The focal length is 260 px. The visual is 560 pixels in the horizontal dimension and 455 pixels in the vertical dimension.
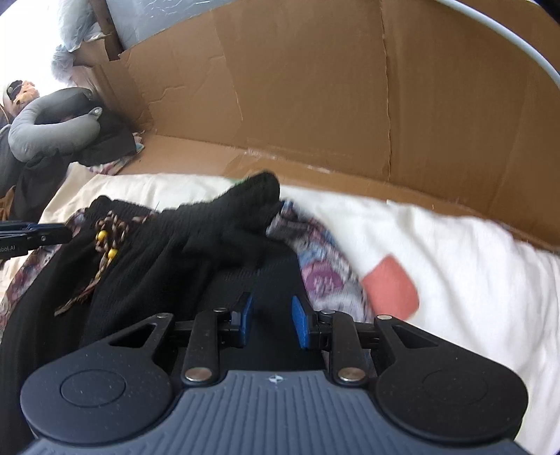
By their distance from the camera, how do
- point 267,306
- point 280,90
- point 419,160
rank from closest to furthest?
point 267,306 → point 419,160 → point 280,90

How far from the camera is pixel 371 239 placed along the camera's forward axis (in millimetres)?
205

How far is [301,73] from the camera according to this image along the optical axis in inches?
9.20

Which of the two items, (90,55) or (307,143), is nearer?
(307,143)

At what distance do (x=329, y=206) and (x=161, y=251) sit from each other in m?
0.15

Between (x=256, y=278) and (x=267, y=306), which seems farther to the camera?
(x=256, y=278)

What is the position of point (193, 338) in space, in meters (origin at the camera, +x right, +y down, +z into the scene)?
(-0.025, 0.031, 0.072)

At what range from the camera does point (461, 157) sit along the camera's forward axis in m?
0.19

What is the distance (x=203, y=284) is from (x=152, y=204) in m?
0.17

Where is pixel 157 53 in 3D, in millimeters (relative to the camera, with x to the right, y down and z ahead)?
(-205, -313, 329)

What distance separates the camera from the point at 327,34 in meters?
0.18

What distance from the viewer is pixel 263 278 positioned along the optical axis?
0.19 m

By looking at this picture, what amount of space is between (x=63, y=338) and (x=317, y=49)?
37.8 cm

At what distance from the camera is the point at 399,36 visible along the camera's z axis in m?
0.14

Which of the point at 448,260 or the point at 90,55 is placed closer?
the point at 448,260

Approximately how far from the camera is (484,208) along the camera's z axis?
20.3 cm

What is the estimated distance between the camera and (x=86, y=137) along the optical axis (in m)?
0.43

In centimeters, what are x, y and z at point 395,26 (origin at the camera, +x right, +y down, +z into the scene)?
(9.2, -16.4, 13.9)

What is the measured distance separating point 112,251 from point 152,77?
36.1 cm

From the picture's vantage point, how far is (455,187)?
0.21 meters

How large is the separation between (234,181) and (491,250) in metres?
0.28

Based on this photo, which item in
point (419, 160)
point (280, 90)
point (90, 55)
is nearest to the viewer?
point (419, 160)

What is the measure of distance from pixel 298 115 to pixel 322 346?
264 mm
